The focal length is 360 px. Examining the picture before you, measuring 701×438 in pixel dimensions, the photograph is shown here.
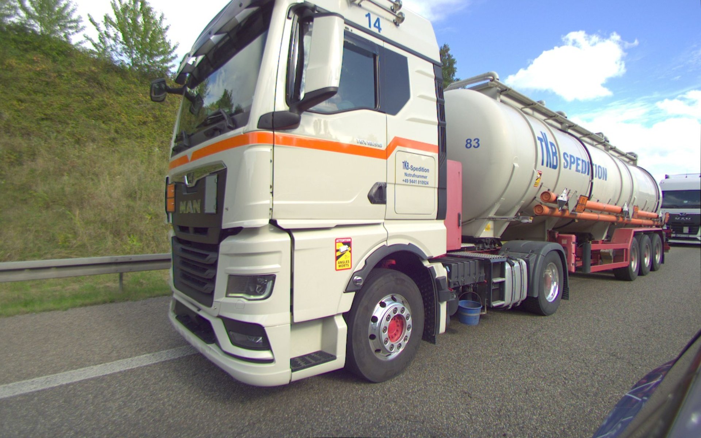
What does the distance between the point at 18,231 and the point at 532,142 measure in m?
11.6

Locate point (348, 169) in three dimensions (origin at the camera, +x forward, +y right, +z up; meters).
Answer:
(2.95, 0.02, 0.35)

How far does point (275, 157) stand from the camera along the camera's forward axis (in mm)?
2558

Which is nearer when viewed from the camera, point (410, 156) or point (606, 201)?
point (410, 156)

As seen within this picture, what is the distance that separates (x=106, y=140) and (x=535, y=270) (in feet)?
51.8

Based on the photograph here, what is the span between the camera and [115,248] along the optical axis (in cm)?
1004

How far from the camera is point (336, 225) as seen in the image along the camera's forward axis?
2.88 meters

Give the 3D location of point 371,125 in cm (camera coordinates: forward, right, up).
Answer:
(311, 22, 74)

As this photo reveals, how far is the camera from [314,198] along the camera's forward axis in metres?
2.76

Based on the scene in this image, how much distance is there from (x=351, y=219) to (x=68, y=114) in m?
16.5

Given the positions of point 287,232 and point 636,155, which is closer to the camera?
point 287,232

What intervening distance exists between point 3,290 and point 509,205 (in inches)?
399

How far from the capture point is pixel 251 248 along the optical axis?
8.58 feet

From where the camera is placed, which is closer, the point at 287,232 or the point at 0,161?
the point at 287,232

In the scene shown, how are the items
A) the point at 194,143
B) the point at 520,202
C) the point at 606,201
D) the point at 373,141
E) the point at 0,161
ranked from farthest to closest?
the point at 0,161
the point at 606,201
the point at 520,202
the point at 194,143
the point at 373,141

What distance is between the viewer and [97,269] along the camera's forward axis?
6.44 meters

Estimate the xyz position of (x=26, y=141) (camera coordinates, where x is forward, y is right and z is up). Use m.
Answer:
(12.50, -11.02, 2.42)

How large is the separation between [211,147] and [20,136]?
568 inches

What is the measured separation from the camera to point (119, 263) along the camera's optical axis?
6676 millimetres

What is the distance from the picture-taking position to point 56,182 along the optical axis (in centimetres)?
1149

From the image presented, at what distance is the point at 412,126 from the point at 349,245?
1.33 meters

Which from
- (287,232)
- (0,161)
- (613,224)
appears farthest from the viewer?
(0,161)

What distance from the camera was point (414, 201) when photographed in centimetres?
350
